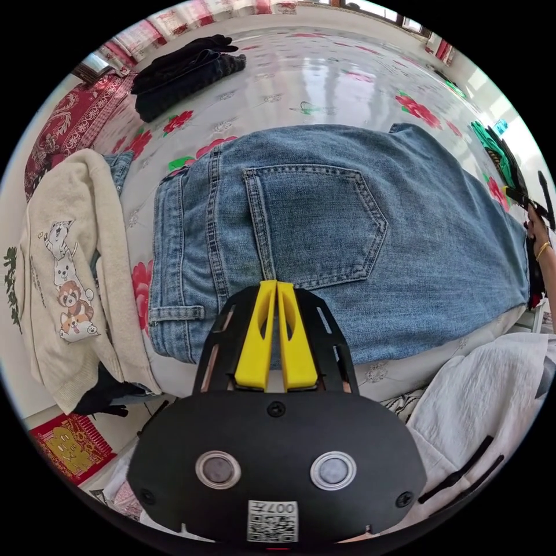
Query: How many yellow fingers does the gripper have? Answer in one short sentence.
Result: The gripper has two yellow fingers.
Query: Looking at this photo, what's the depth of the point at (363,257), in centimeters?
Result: roughly 15.4 cm
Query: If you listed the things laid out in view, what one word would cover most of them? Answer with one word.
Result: Clothes
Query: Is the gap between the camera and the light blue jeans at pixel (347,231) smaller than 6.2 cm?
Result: no
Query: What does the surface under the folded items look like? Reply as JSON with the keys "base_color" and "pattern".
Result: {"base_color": "white", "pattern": "red flowers"}
